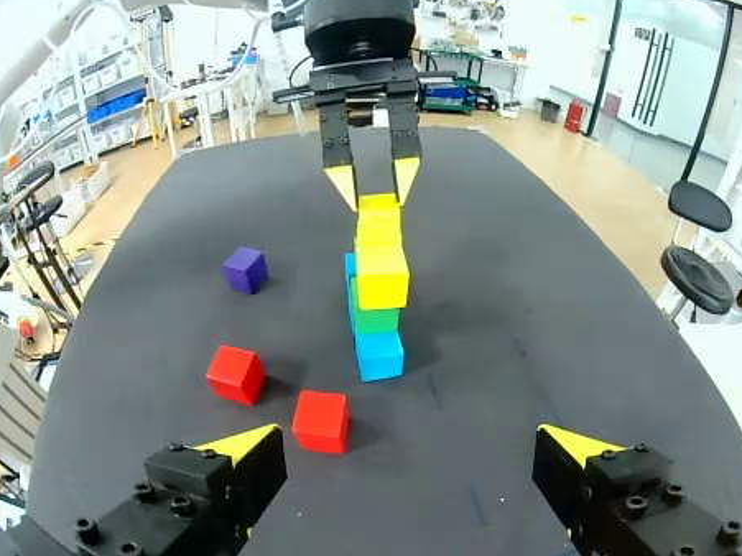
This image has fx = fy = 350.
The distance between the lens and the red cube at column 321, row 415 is 19.8 centimeters.
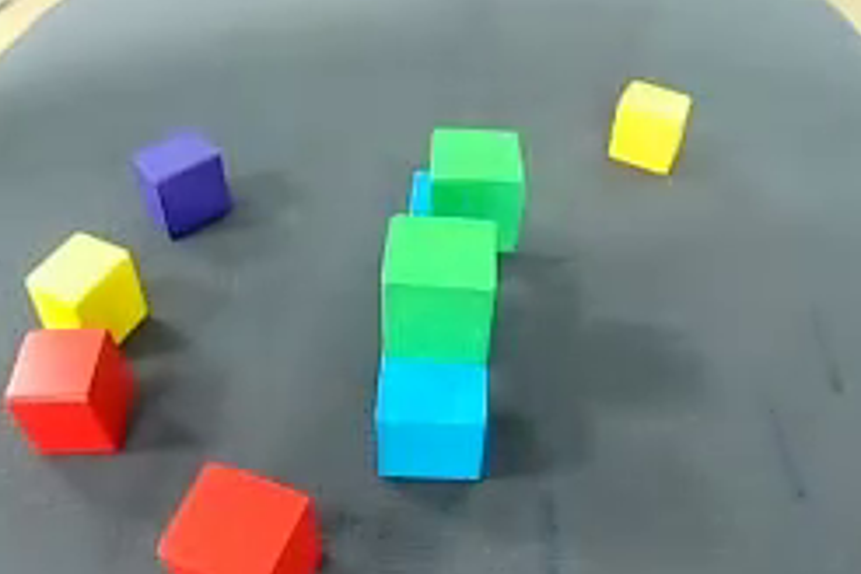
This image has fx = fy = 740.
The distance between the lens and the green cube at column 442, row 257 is 19.4 centimeters.
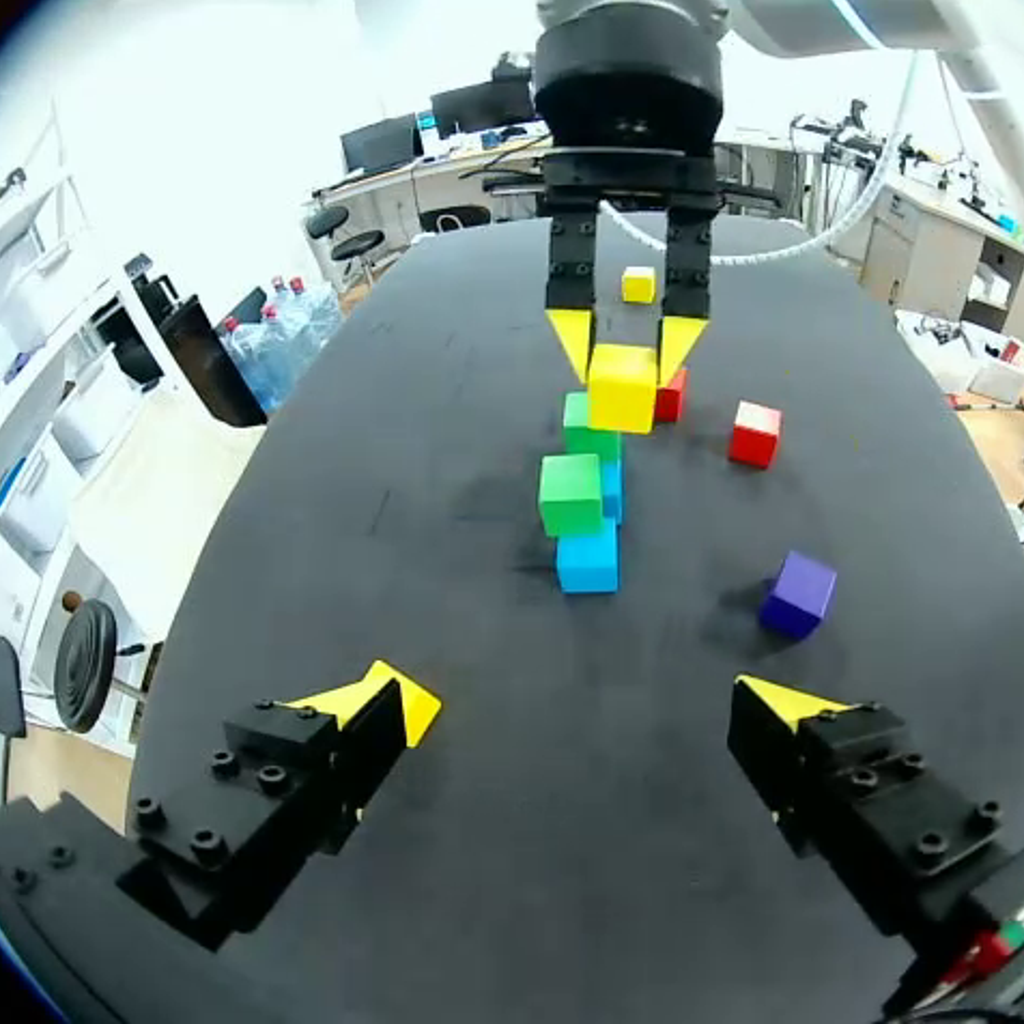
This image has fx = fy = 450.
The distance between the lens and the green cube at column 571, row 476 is 22.3 centimeters.
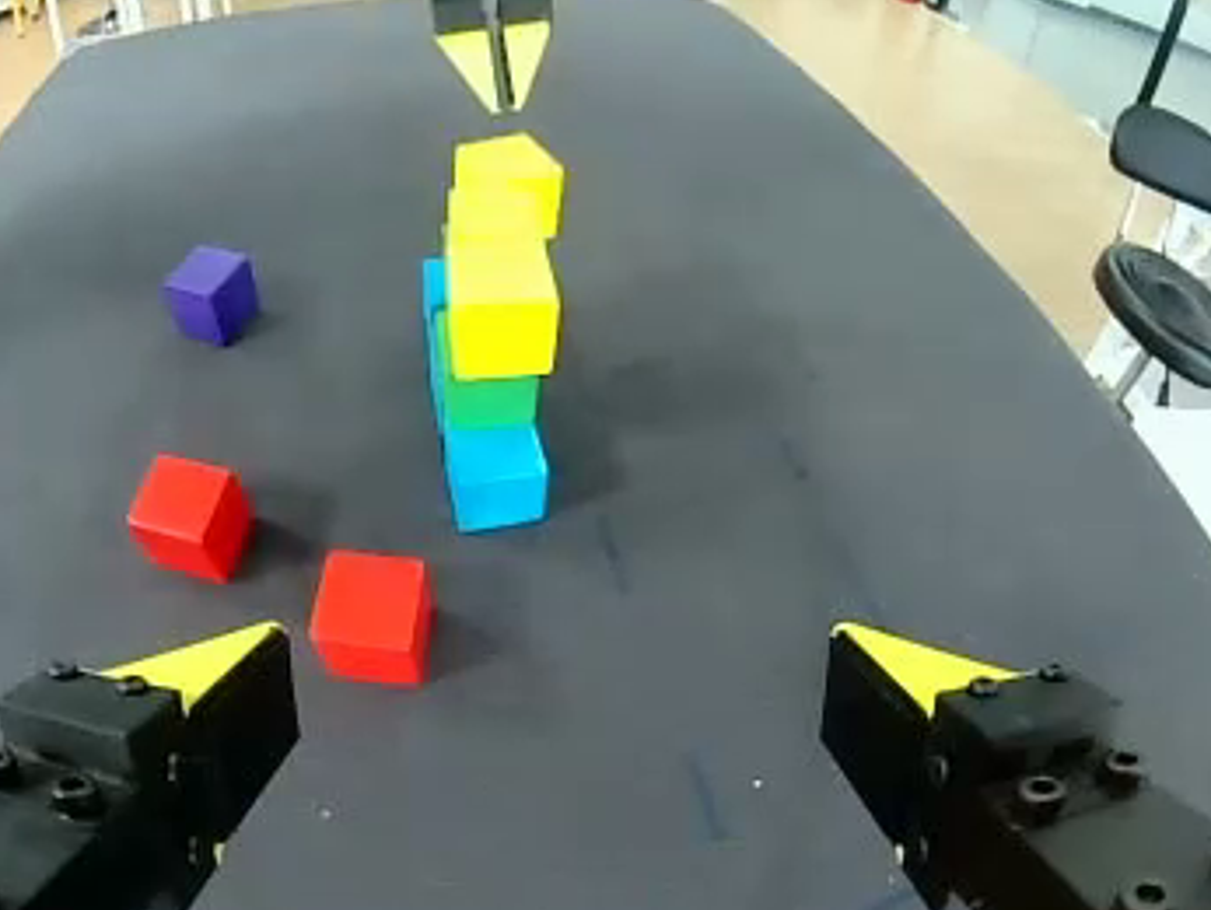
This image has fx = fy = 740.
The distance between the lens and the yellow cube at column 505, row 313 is 20.6 centimeters.
